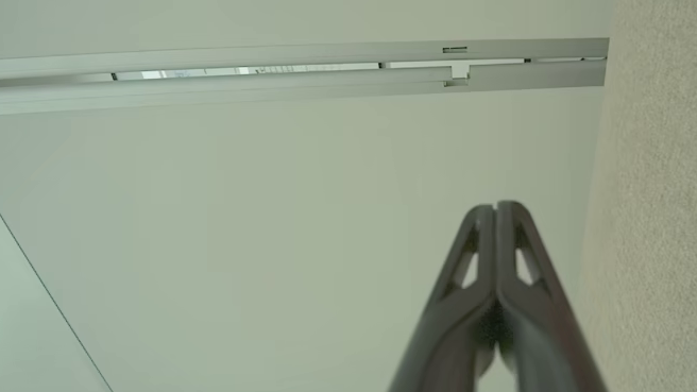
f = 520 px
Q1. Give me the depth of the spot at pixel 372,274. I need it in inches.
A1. 37.3 inches

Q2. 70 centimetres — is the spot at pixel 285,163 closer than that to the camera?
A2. no

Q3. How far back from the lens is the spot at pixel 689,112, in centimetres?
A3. 23.1 centimetres

